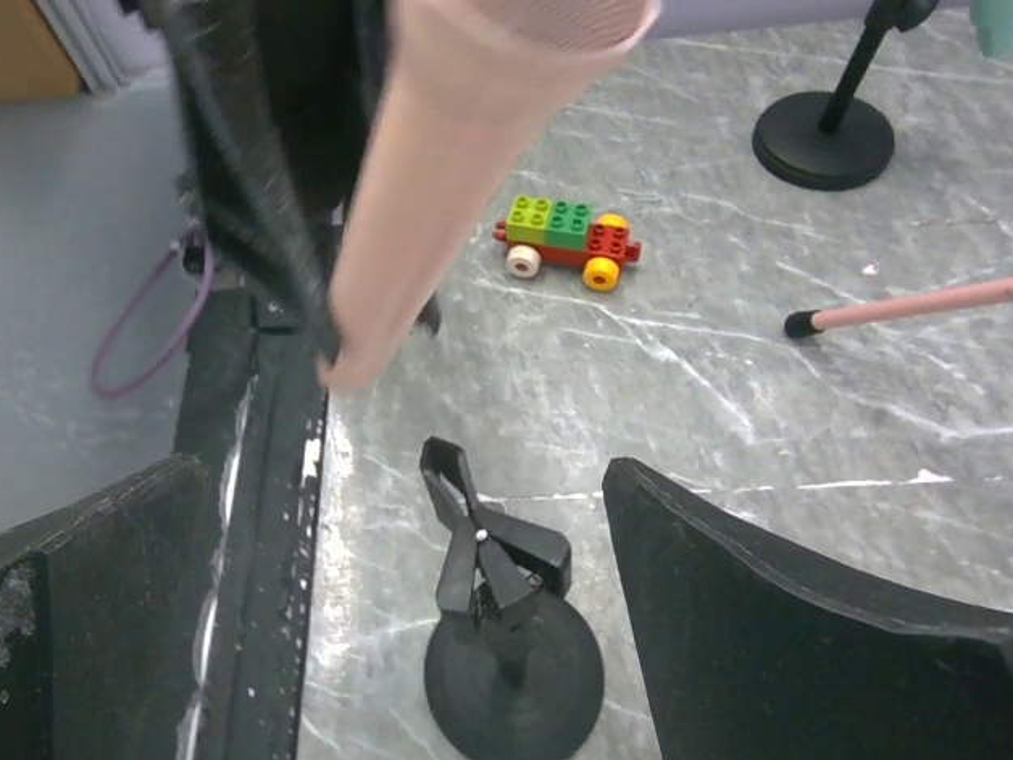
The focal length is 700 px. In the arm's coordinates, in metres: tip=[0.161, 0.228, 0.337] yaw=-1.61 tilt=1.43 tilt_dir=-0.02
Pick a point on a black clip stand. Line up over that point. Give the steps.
Black clip stand: at (512, 657)
Where the gripper would land: (453, 603)
Error right in the image ≈ 0.014 m
Error up in the image ≈ 0.016 m (measured parallel to the ground, though from here the point appears below the landing spot)
Image right, in the arm's axes = (cos(yaw), sin(yaw)) = (cos(-1.61), sin(-1.61)) = (-0.039, -0.999)
Image up, in the arm's axes = (-sin(yaw), cos(yaw)) = (0.999, -0.039)
Move = error right × image right + error up × image up = 0.014 × (-0.039, -0.999) + 0.016 × (0.999, -0.039) = (0.015, -0.015) m
Goal = tip + move = (0.161, 0.228) + (0.015, -0.015) = (0.176, 0.213) m
Distance to move = √(0.015² + (-0.015)²) = 0.021 m
Lined up to begin with (within 0.02 m)? 0.021 ≥ 0.02, so no
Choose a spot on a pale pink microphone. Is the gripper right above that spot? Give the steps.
Pale pink microphone: at (497, 60)
Where the gripper would land: (453, 603)
Error right in the image ≈ 0.026 m
Error up in the image ≈ 0.052 m
Image right, in the arm's axes = (cos(yaw), sin(yaw)) = (cos(-1.61), sin(-1.61)) = (-0.039, -0.999)
Image up, in the arm's axes = (-sin(yaw), cos(yaw)) = (0.999, -0.039)
Move = error right × image right + error up × image up = 0.026 × (-0.039, -0.999) + 0.052 × (0.999, -0.039) = (0.051, -0.028) m
Goal = tip + move = (0.161, 0.228) + (0.051, -0.028) = (0.212, 0.200) m
Distance to move = √(0.051² + (-0.028)²) = 0.058 m
Lined up (within 0.02 m)? 0.058 ≥ 0.02, so no
